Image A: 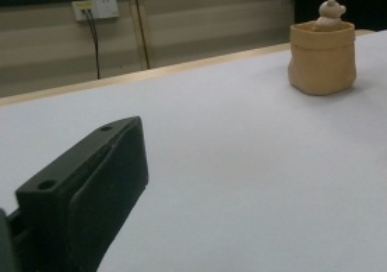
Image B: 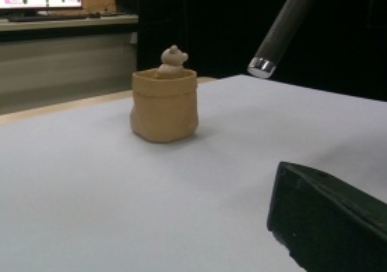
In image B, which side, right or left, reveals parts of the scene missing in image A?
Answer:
right
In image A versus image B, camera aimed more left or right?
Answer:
left
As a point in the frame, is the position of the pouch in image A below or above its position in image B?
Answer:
above
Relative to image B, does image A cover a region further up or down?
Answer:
down
